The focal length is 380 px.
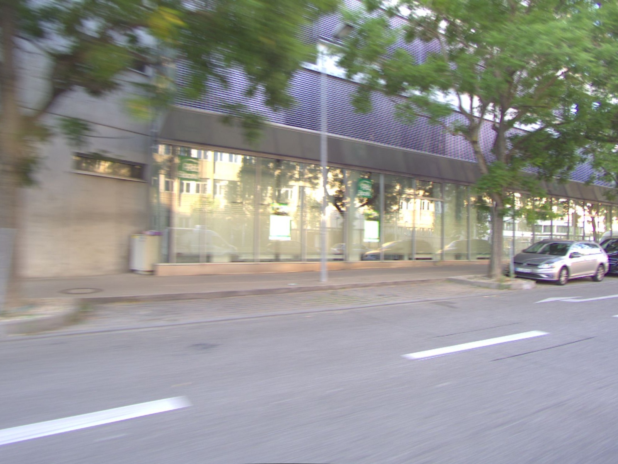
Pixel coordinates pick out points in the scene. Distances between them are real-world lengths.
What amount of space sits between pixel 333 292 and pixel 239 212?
18.4ft

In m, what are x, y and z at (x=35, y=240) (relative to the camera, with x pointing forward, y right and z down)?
(9.35, -6.98, 0.21)

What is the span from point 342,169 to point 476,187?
15.8 feet

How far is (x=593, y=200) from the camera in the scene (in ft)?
83.4

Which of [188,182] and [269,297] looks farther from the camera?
[188,182]

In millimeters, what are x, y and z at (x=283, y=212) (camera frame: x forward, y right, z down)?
(13219, -902, -659)

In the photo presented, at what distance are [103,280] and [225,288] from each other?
3077 millimetres

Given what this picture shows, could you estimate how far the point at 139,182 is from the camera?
11455mm

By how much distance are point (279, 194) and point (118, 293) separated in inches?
315

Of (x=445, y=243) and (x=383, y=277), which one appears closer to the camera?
(x=383, y=277)

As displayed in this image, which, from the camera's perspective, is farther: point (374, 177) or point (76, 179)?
point (374, 177)

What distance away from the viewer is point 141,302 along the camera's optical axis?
774 cm

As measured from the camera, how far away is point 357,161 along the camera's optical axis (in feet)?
48.0

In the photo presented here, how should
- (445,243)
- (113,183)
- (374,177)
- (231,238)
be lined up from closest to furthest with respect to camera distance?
1. (113,183)
2. (231,238)
3. (374,177)
4. (445,243)

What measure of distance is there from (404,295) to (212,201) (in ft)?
21.4

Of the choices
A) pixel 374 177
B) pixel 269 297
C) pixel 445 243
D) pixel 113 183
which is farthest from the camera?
pixel 445 243

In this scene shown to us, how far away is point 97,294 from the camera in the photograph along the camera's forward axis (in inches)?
295

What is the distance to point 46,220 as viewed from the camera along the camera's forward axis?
9506 mm

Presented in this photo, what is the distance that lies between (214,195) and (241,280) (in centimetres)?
332

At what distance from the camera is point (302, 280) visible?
35.1 ft

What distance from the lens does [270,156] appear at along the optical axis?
1305cm

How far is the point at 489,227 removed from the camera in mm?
12934

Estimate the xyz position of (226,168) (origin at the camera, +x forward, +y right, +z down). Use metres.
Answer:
(12.40, -2.73, -2.01)
